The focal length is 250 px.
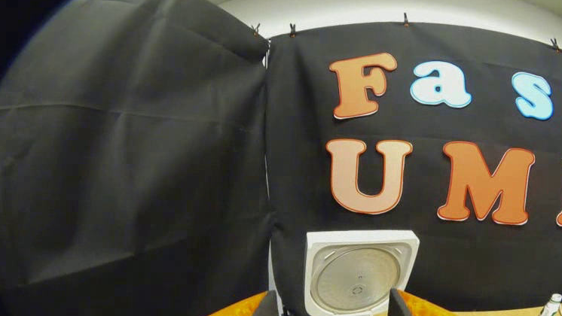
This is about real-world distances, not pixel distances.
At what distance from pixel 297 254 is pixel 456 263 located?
2.279 feet

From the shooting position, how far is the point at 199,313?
2.046 ft

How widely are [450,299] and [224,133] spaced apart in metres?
1.149

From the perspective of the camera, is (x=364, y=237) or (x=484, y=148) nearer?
(x=364, y=237)

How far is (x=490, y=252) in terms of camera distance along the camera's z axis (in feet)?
1.829

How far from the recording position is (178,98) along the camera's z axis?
0.703 m

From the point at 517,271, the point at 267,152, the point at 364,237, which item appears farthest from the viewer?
the point at 267,152

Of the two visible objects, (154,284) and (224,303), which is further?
(224,303)

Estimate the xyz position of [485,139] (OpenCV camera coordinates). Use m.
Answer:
(0.714, -0.115, 0.635)

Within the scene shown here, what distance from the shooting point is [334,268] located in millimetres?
411

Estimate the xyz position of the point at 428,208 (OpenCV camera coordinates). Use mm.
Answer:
(520, 190, 721)

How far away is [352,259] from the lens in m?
0.407

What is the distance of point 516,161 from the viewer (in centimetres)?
55.1

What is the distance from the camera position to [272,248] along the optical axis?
105.8 cm

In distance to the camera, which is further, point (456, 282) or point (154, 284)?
point (456, 282)

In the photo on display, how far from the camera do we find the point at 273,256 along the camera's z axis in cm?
105.3

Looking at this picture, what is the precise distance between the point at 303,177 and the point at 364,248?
628mm

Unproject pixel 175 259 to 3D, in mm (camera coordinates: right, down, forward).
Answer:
(-333, 321, 616)

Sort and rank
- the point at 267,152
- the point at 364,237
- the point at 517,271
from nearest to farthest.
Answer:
the point at 364,237, the point at 517,271, the point at 267,152

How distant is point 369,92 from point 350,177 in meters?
0.410

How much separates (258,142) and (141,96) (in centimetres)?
58.5

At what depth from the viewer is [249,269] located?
90.5 cm

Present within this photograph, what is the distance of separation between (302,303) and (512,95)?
1.458m
